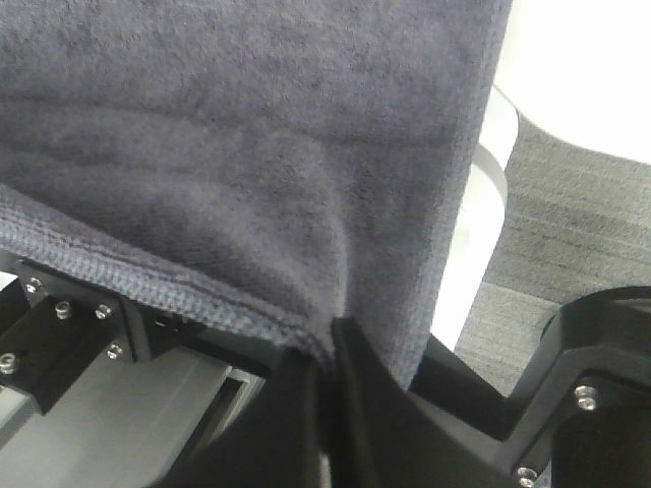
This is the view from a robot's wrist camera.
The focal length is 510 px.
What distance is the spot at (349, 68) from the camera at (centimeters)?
Close to 18.8 centimeters.
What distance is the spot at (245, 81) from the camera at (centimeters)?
Close to 19.2 centimeters.
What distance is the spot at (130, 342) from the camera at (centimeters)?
Close to 29.2 centimeters.
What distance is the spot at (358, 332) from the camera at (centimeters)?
Close to 10.9 centimeters.
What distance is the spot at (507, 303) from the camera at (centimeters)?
Close to 133.2 centimeters.
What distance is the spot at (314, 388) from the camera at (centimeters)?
Close to 8.7 centimeters.
